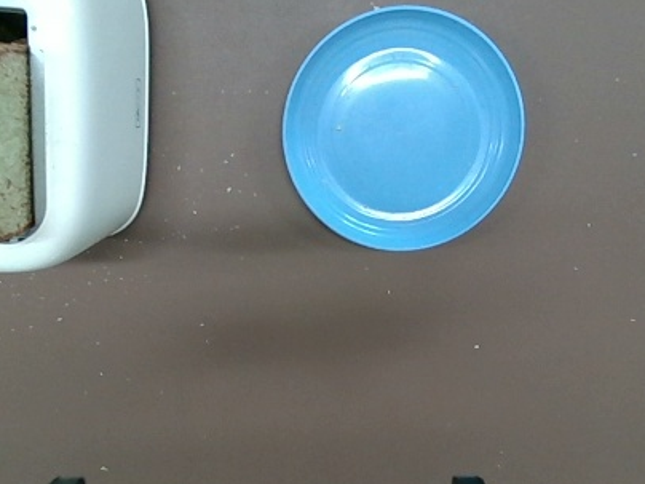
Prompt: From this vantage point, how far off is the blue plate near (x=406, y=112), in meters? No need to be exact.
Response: about 0.52 metres

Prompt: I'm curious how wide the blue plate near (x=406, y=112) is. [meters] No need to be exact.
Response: about 0.19 metres

